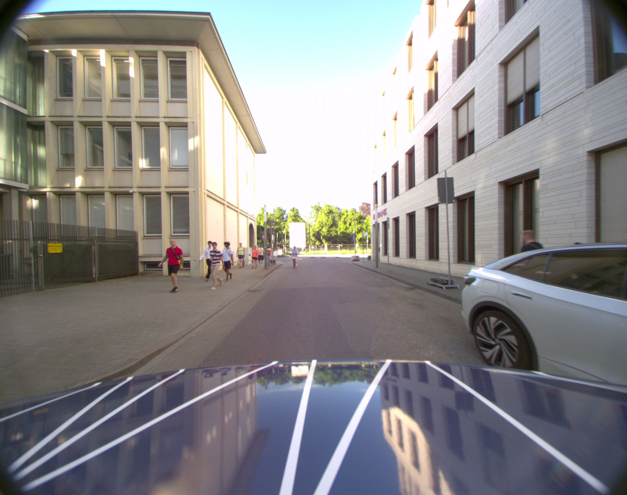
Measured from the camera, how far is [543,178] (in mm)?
6160

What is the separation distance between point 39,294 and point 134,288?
7.33 feet

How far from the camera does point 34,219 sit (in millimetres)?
10601

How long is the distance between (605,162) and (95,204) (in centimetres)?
1814

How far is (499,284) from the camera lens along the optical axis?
2.86m

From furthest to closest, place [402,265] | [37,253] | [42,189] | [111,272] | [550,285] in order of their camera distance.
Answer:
[402,265]
[42,189]
[111,272]
[37,253]
[550,285]

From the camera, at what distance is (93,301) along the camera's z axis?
6.36 metres

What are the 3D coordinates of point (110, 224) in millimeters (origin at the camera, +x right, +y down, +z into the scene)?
(-9682, -1198, 10457)

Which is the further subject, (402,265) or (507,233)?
(402,265)

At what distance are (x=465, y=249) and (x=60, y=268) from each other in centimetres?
1531

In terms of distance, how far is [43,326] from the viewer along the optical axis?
4.53 m

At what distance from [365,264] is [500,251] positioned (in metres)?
10.9

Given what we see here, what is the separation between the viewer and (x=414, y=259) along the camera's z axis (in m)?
14.2

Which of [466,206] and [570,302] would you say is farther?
[466,206]

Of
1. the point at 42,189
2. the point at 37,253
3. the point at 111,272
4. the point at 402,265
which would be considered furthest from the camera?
the point at 402,265

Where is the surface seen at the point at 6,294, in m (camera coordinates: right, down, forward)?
(-8.14, 1.17, 5.81)

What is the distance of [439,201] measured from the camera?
289 inches

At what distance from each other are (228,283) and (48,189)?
9.45 m

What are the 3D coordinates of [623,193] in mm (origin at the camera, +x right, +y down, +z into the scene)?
(6701, -1225, 4777)

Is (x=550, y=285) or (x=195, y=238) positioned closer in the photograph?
(x=550, y=285)

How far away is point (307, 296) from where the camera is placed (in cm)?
758

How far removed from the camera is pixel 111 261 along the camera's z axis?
904 cm

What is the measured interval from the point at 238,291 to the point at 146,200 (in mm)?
6809
